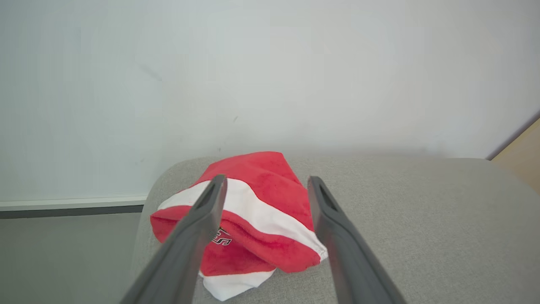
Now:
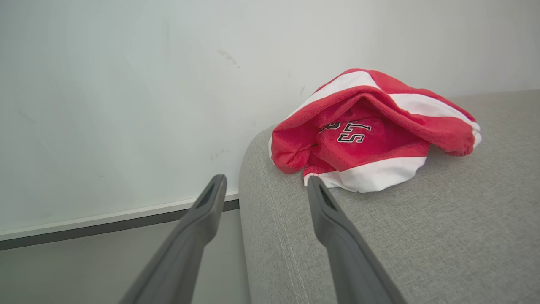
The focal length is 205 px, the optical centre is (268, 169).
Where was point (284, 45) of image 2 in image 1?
[220, 73]
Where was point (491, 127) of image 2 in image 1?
[364, 222]
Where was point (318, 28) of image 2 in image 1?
[259, 65]
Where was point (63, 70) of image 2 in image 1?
out of view
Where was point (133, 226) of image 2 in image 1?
[43, 214]
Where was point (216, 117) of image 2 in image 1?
[139, 127]
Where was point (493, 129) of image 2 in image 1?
[364, 225]
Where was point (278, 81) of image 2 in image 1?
[211, 106]
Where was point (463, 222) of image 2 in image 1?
out of view
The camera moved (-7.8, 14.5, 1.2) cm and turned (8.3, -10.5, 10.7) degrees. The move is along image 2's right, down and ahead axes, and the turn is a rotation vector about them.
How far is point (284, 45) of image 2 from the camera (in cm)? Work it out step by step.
Same point in image 1: (220, 73)
Lens distortion: small
With the camera's turn undone = (220, 73) rotated by (-8.3, 10.5, -10.7) degrees = (247, 116)
Shift in y = 116 - 45 = 71 px
Pixels from centre = 116 - 169 = -53 px
Depth = (focal length * move down - pixels from centre * move ahead) / shift = (205 * 14.5 - (-53) * 1.2) / 71 = (2972.5 - (-63.6)) / 71 = 3036.1 / 71 = 42.8 cm
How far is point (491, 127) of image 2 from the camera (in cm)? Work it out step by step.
Same point in image 1: (364, 222)
Lens distortion: too large to triangulate
Depth by eye: about 25.5 cm
